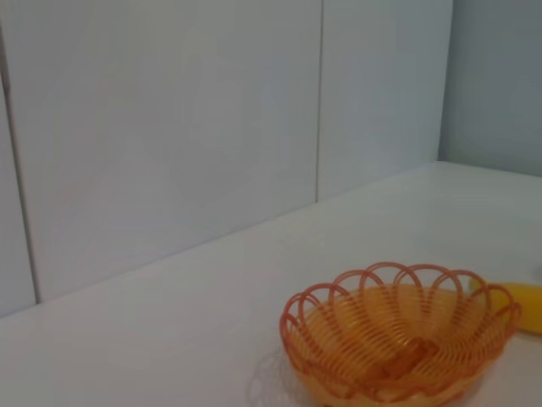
Which is closer: the white panelled wall at pixel (x=169, y=127), the surface at (x=434, y=60)?
white panelled wall at pixel (x=169, y=127)
Is the surface at (x=329, y=233) farther from the camera than the surface at (x=334, y=303), or is it the other way around?
surface at (x=329, y=233)
I'd like the distance from the camera to the surface at (x=381, y=107). (Unit: centimetres) Number only.
79.9
I want to know how far the surface at (x=466, y=107) is from the camera. (Unit: centimetres) Number only.
94.2
Is the surface at (x=244, y=91) or is the surface at (x=309, y=116) the farther one from the camera?
surface at (x=309, y=116)
What's the length of the vector from the white panelled wall at pixel (x=169, y=127) to the surface at (x=434, y=60), in centimetres? Number only.
56.1
Distance from the surface at (x=329, y=233) to the surface at (x=309, y=116), in centimetres? Number only.
16.2
dist the surface at (x=244, y=91) to the surface at (x=381, y=107), in centimetres? Number only.
30.0
